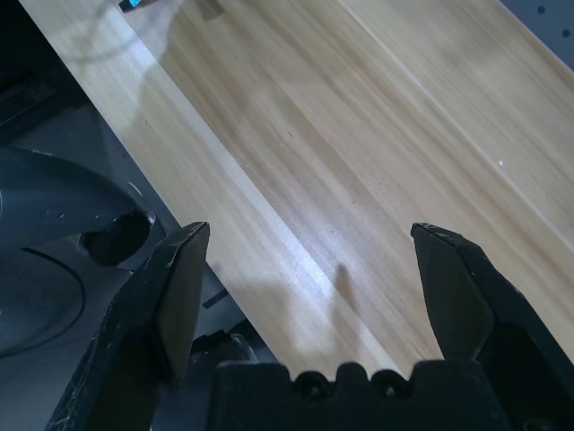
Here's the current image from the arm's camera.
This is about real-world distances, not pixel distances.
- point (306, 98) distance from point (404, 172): 84 millimetres
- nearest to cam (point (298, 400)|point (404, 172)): point (298, 400)
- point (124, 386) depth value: 70 millimetres
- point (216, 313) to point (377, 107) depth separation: 525 millimetres
